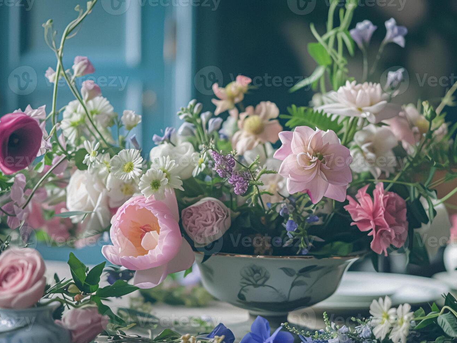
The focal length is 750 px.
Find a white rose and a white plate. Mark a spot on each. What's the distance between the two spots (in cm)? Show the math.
White rose: at (88, 199), depth: about 96.5 cm
White plate: at (382, 286), depth: about 120.8 cm
Difference across the image: about 43.8 cm
Depth difference = 120.8 - 96.5 = 24.3 cm
Straight-line distance = sqrt(difference across the image^2 + depth difference^2) = sqrt(43.8^2 + 24.3^2) = 50.1 cm
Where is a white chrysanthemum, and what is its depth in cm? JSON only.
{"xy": [361, 102], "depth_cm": 94.8}
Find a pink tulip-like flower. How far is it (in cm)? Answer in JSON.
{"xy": [148, 240], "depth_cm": 87.0}
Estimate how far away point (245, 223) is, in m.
0.926
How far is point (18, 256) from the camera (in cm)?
79.7
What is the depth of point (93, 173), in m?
0.966
